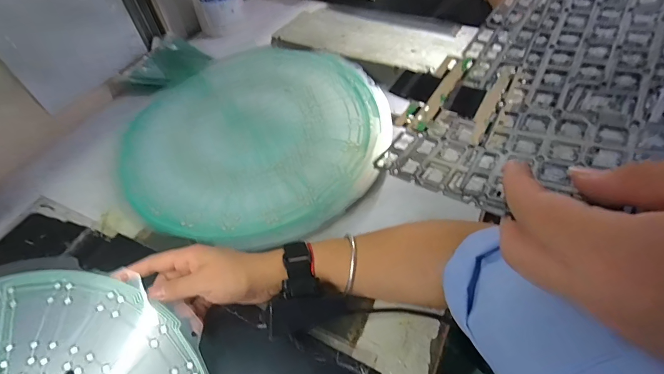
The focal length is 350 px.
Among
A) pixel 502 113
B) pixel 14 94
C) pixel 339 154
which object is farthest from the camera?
pixel 14 94

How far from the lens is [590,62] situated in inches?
8.86

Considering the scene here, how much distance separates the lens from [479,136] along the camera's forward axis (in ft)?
0.722

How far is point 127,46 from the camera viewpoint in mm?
607

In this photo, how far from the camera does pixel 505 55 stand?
24.9 cm

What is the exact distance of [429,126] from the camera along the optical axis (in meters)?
0.238

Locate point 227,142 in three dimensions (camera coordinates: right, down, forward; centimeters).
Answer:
(-14.5, -6.1, 48.7)

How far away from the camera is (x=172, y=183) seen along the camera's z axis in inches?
17.66

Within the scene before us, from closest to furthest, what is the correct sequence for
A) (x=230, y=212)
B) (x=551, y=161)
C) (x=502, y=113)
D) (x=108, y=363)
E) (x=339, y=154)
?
(x=551, y=161), (x=502, y=113), (x=108, y=363), (x=230, y=212), (x=339, y=154)

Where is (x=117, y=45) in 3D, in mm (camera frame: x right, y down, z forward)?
(-361, -237, 593)

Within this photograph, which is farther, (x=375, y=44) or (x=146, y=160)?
(x=375, y=44)

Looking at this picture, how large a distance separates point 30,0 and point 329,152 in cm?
45.2

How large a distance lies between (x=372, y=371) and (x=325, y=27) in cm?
55.3

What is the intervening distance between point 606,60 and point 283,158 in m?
0.343

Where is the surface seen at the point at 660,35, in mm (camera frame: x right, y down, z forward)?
(203, -93, 218)

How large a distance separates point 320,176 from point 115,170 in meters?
0.276

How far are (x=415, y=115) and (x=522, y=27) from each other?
105 mm

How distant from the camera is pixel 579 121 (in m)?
0.204

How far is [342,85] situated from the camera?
538 millimetres

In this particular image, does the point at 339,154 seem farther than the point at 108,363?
Yes

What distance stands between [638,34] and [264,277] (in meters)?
0.333

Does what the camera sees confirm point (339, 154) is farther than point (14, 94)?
No

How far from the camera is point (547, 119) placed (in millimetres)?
212
